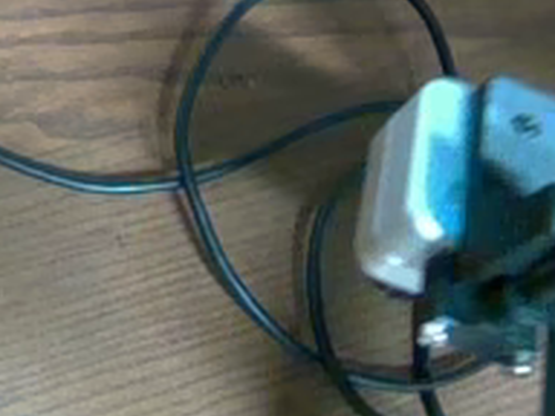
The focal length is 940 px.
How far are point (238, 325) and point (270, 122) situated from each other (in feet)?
0.254

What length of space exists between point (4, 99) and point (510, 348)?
0.585 feet

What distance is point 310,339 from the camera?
0.338 metres

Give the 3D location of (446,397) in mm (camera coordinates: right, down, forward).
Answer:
(57, 68, 359)

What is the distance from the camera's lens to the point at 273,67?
14.28 inches

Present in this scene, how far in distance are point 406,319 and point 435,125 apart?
0.164 m

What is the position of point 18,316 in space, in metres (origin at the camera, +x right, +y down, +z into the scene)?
(-0.081, 0.034, 0.288)

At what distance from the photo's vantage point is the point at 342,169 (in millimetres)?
365

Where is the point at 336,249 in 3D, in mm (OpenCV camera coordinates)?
(19, 15, 354)

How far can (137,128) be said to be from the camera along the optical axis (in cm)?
32.8

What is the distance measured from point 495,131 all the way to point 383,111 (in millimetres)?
177

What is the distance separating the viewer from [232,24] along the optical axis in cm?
35.9

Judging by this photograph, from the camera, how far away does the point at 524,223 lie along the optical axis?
0.195 meters

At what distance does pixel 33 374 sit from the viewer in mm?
286

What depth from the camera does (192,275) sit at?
1.057ft

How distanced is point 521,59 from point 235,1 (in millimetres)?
130

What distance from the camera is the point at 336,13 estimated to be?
1.262 feet
